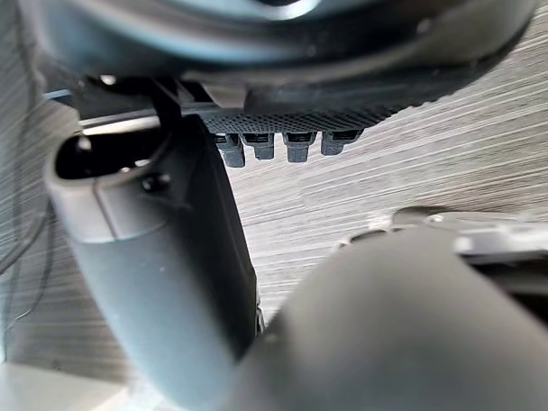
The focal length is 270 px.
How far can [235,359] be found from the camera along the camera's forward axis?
0.067 metres

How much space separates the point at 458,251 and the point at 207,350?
0.375ft

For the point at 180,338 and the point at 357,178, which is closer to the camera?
the point at 180,338

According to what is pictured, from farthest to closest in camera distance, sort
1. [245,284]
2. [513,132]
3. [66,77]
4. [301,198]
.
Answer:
[301,198]
[513,132]
[245,284]
[66,77]

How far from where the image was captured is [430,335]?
57mm

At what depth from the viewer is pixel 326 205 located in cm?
67.0

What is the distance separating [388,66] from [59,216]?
6.5 centimetres

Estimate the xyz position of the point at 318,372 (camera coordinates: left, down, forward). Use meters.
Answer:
(-0.009, 0.033, 0.052)

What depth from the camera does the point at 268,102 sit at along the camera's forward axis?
61 mm

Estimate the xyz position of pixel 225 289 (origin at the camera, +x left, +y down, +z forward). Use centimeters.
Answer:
(1.1, 2.0, 6.4)

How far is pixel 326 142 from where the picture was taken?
122 millimetres

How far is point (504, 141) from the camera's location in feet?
1.671

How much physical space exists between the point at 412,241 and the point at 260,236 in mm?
688

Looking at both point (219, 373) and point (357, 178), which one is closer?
point (219, 373)

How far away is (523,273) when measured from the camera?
93 millimetres

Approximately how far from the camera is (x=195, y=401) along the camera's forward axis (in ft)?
0.219

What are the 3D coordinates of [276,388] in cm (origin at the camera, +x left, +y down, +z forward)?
(0.0, 3.6, 5.3)

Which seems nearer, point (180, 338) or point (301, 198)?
point (180, 338)

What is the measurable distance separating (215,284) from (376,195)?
1.989ft

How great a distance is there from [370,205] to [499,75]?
331 mm

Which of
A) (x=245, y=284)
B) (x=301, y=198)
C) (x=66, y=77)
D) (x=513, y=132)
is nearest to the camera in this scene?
(x=66, y=77)

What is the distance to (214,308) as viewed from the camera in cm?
6.2

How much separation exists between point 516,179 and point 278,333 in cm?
63.7
